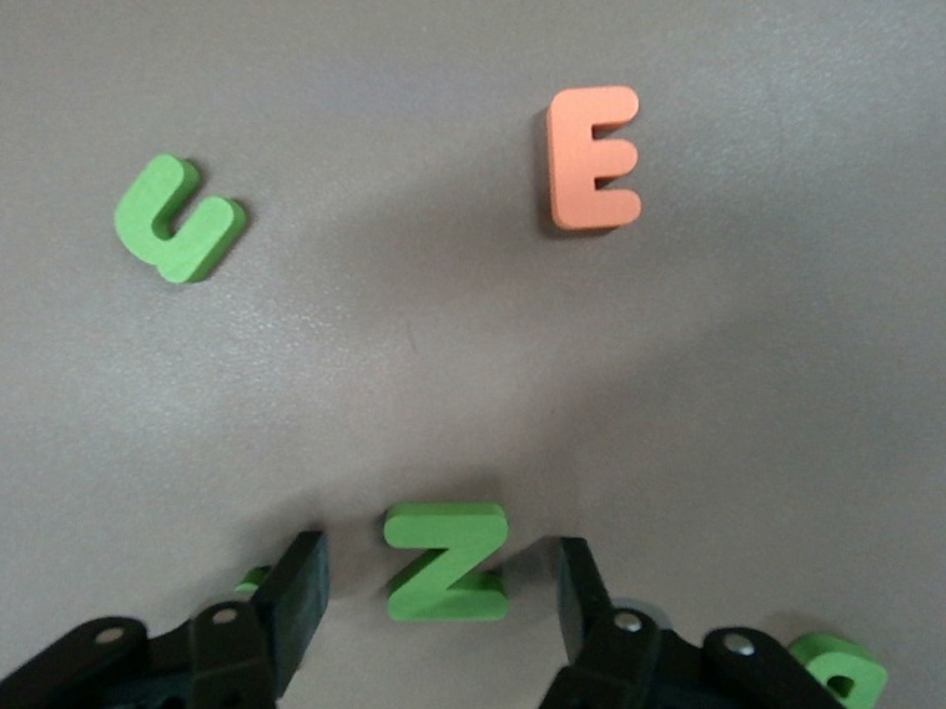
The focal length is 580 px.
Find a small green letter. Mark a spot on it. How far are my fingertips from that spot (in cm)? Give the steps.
Where the fingertips would meet: pixel (441, 577), depth ~ 16.4 cm
Small green letter: pixel (438, 590), depth ~ 14.9 cm
Forward = object depth - fingertip depth = 14.9 - 16.4 = -1.5 cm
Right of the fingertips ~ 0.0 cm
Down from the fingertips ~ -0.3 cm
Total distance = sqrt(forward**2 + right**2 + down**2) = sqrt((-1.5)**2 + 0.0**2 + (-0.3)**2) = 1.5 cm
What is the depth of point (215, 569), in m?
0.153
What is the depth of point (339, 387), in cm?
14.7
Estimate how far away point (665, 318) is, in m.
0.147
